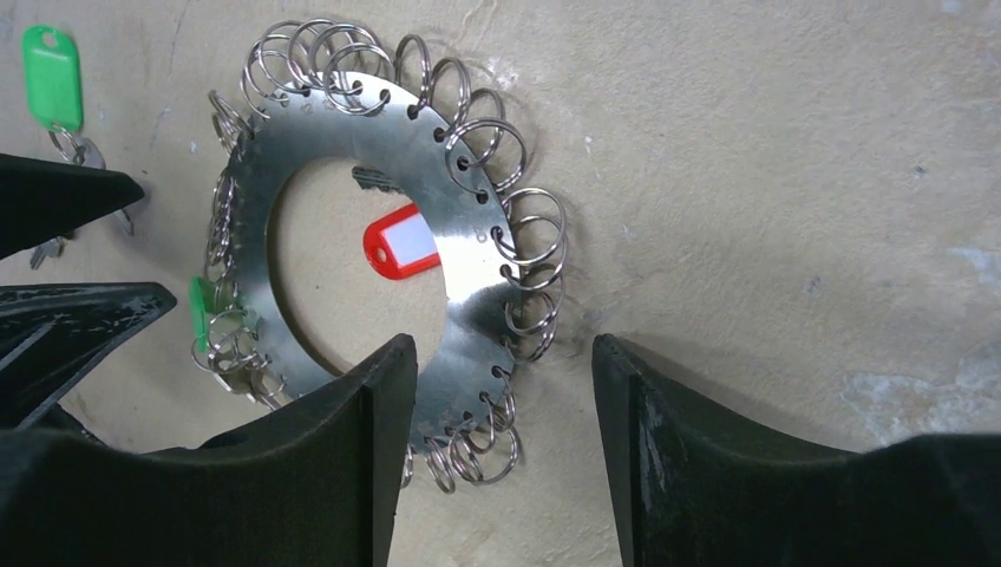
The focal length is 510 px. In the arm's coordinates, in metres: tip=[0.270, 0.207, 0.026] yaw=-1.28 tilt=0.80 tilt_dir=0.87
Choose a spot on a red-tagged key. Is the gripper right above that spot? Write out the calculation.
Red-tagged key: pixel (400, 242)
Going straight down, the gripper lands at: (522, 333)
Offset right in the image ≈ -0.046 m
Offset up in the image ≈ 0.025 m
Image right, in the arm's axes = (cos(yaw), sin(yaw)) = (cos(-1.28), sin(-1.28)) = (0.287, -0.958)
Image up, in the arm's axes = (-sin(yaw), cos(yaw)) = (0.958, 0.287)
Move = offset right × image right + offset up × image up = -0.046 × (0.287, -0.958) + 0.025 × (0.958, 0.287) = (0.011, 0.051) m
Target = tip + move = (0.270, 0.207) + (0.011, 0.051) = (0.281, 0.258) m
Length of the move = √(0.011² + 0.051²) = 0.052 m
Lined up (within 0.02 m)? 0.052 ≥ 0.02, so no
